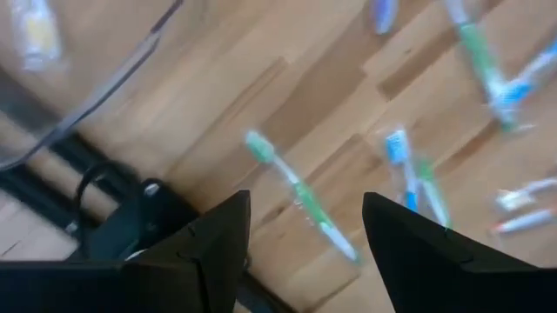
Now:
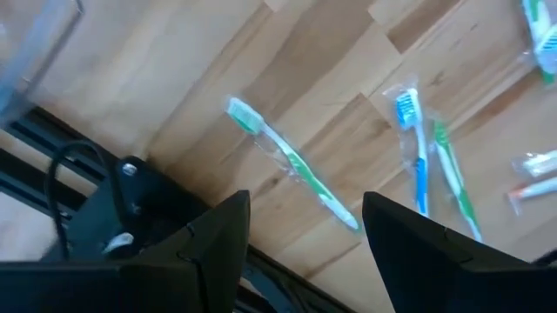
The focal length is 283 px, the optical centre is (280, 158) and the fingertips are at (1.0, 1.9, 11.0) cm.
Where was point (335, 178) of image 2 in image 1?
[336, 207]
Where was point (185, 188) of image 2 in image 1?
[197, 213]
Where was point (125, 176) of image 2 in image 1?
[147, 196]
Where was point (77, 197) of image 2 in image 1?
[96, 217]
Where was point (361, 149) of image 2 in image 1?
[358, 181]
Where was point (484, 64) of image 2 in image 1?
[455, 113]
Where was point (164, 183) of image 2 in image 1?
[181, 205]
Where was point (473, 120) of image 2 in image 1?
[452, 160]
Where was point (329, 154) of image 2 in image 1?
[330, 185]
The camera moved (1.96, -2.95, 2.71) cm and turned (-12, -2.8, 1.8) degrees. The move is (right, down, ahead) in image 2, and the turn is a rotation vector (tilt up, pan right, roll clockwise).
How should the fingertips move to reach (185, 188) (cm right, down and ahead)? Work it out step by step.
In image 1: (197, 213)
Lens distortion: small
Corrected for the turn = (197, 213) rotated by (12, 2.8, -1.8) degrees = (214, 155)
Shift in y = 155 - 188 = -33 px
Pixels from centre = 155 - 158 = -3 px
Depth = (focal length · move down - pixels from centre · move ahead) / shift = (283 · (-2.95) - (-3) · 2.71) / (-33) = (-834.85 - (-8.13)) / (-33) = -826.72 / (-33) = 25.1 cm
Right of the camera = (x - centre x) · depth / focal length = (185 - 280) · 25.1 / 283 = -8.4 cm
Down from the camera = (y - centre y) · depth / focal length = (188 - 158) · 25.1 / 283 = 2.7 cm
Offset = (right, down, depth) - fingertips = (-8.4, 2.7, 25.1) - (1.0, 1.9, 11.0) = (-9.4, 0.8, 14.1) cm
Between the fingers? no
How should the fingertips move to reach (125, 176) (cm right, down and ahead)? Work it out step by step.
In image 1: (147, 196)
Lens distortion: small
Corrected for the turn = (147, 196) rotated by (12, 2.8, -1.8) degrees = (165, 140)
Shift in x = 165 - 125 = 40 px
Pixels from centre = 165 - 280 = -115 px
Depth = (focal length · move right - pixels from centre · move ahead) / shift = (283 · 1.96 - (-115) · 2.71) / 40 = (554.68 - (-311.65)) / 40 = 866.33 / 40 = 21.7 cm
Right of the camera = (x - centre x) · depth / focal length = (125 - 280) · 21.7 / 283 = -11.9 cm
Down from the camera = (y - centre y) · depth / focal length = (176 - 158) · 21.7 / 283 = 1.4 cm
Offset = (right, down, depth) - fingertips = (-11.9, 1.4, 21.7) - (1.0, 1.9, 11.0) = (-12.9, -0.5, 10.7) cm
Between the fingers? no
